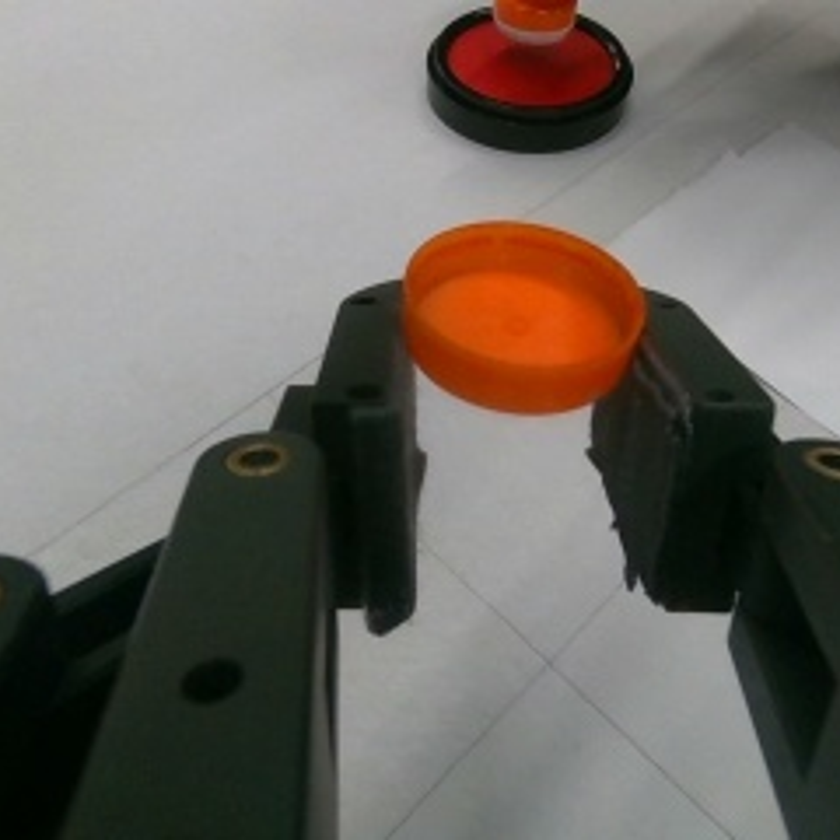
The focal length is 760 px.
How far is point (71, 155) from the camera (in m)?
0.236
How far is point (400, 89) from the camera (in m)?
0.262
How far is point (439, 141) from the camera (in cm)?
24.7
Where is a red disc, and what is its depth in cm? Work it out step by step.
Pixel: (519, 75)
Edges: (449, 60), (612, 73)
Apparent span = sqrt((612 - 449)^2 + (73 - 60)^2) = 164 px
Real span: about 5.5 cm
Distance from the camera = focal length * real span / apparent span = 760 * 5.5 / 164 = 25.5 cm
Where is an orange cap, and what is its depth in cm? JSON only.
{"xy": [523, 306], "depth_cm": 10.8}
